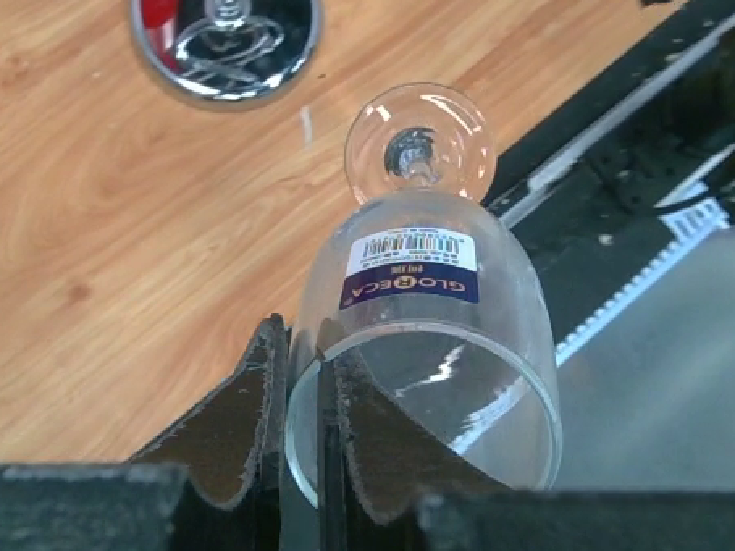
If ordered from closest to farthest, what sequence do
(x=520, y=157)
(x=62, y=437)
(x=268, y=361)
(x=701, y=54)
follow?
(x=268, y=361), (x=62, y=437), (x=520, y=157), (x=701, y=54)

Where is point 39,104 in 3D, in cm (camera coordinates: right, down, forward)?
(-24.0, -12.5, 48.8)

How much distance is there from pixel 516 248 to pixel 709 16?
58.2 cm

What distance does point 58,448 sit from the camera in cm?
47.9

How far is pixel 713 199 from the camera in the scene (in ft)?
1.995

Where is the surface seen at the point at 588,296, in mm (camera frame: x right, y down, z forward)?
(175, 16, 573)

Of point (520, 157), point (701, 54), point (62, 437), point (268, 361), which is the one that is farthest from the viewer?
point (701, 54)

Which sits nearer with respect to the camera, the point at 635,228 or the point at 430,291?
the point at 430,291

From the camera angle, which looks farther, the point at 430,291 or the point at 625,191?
the point at 625,191

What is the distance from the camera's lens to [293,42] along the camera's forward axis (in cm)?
51.6

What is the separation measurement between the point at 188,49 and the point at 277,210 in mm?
135

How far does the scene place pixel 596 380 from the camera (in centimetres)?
57.3

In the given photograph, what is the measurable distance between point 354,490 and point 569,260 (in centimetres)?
53.0

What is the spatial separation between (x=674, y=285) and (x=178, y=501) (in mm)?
618

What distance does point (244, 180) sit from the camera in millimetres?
519

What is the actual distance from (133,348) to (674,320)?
1.412ft

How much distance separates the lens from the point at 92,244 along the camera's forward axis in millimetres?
492

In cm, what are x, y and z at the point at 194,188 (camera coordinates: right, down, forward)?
(-12.9, -6.5, 51.0)

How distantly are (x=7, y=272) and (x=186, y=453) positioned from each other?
18.19 inches

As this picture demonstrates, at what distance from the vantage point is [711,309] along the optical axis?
60.0 cm

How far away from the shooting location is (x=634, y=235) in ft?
1.921

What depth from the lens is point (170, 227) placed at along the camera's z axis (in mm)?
505

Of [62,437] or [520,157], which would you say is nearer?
[62,437]
